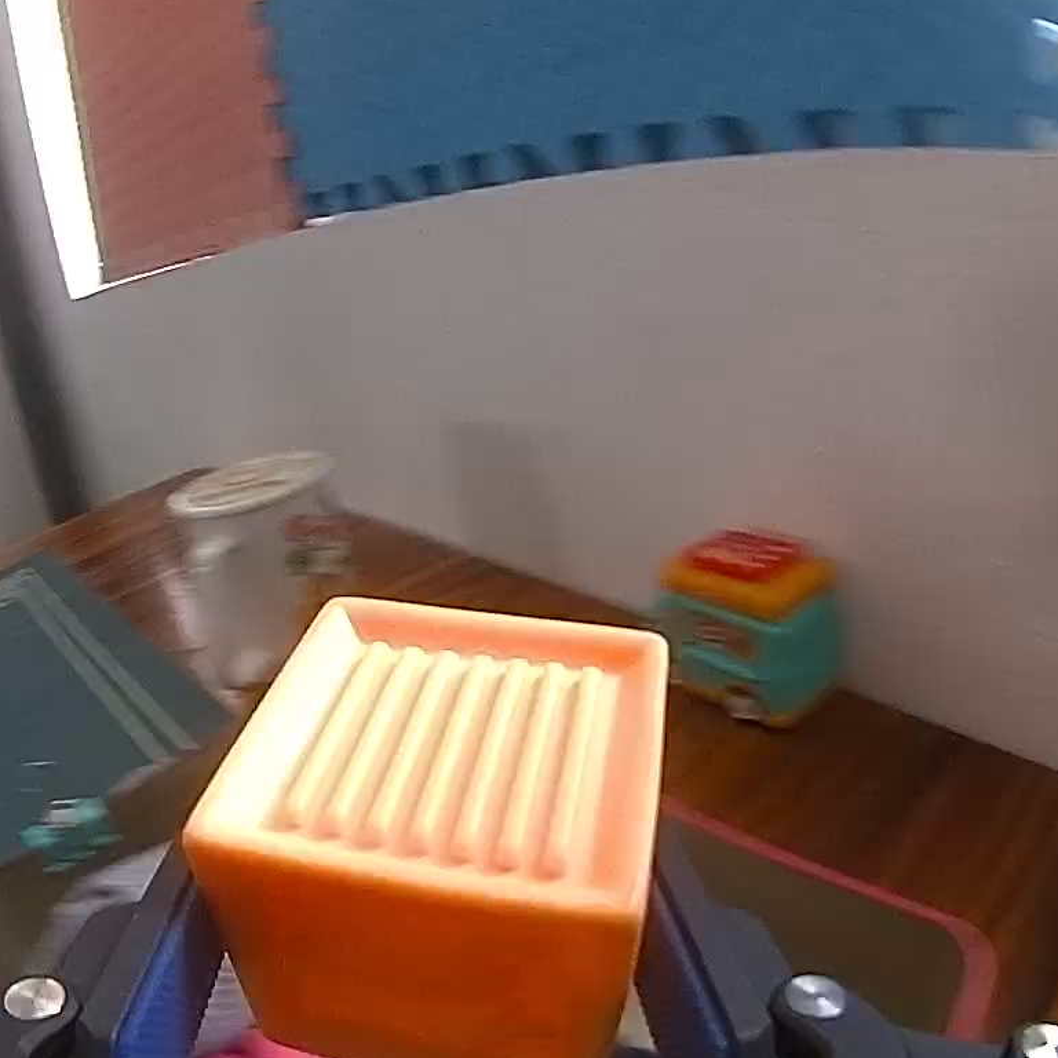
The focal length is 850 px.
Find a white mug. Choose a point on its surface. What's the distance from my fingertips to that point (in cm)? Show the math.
Where the fingertips would meet: at (427, 846), depth ~ 12.9 cm
White mug: at (259, 524), depth ~ 40.8 cm
Forward = object depth - fingertip depth = 40.8 - 12.9 = 27.9 cm
Right of the fingertips ~ -8.0 cm
Down from the fingertips ~ -8.0 cm
Straight-line distance = sqrt(forward**2 + right**2 + down**2) = sqrt(27.9**2 + (-8.0)**2 + (-8.0)**2) = 30.1 cm
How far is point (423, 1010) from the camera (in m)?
0.10
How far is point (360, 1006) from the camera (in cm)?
10.3
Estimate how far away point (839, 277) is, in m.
0.27
